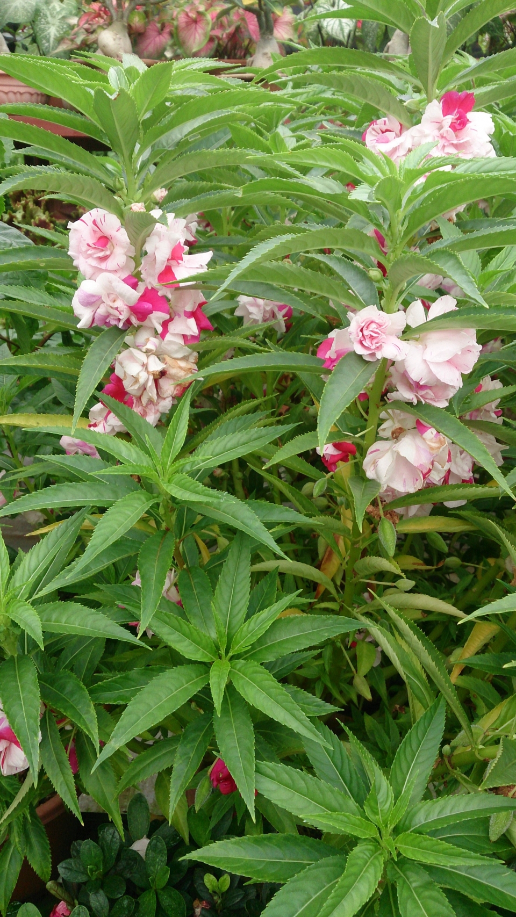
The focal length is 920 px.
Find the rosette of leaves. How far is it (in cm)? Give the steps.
Pixel: (229, 670)
Edge pixels: (168, 813), (276, 571)
Span in the image = sqrt((276 - 168)^2 + (813 - 571)^2) = 265 px
Physical span: about 17.4 cm
Depth = focal length * physical span / span in the image = 920 * 17.4 / 265 = 60.4 cm
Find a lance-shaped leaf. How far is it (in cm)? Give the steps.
Pixel: (264, 854)
Edge pixels: (185, 858), (333, 853)
Span in the image = sqrt((333 - 185)^2 + (858 - 853)^2) = 148 px
Physical span: about 9.1 cm
Depth = focal length * physical span / span in the image = 920 * 9.1 / 148 = 56.6 cm
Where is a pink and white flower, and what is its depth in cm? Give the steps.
Pixel: (437, 353)
Edge pixels: (434, 403), (442, 296)
Span in the image = sqrt((442 - 434)^2 + (403 - 296)^2) = 107 px
Physical span: about 6.9 cm
Depth = focal length * physical span / span in the image = 920 * 6.9 / 107 = 59.3 cm
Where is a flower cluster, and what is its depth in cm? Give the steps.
Pixel: (138, 311)
Edge pixels: (137, 204), (141, 416)
Span in the image = sqrt((141 - 137)^2 + (416 - 204)^2) = 212 px
Physical span: about 15.6 cm
Depth = focal length * physical span / span in the image = 920 * 15.6 / 212 = 67.7 cm
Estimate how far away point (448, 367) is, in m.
0.59
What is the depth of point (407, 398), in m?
0.61
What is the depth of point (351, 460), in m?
0.69
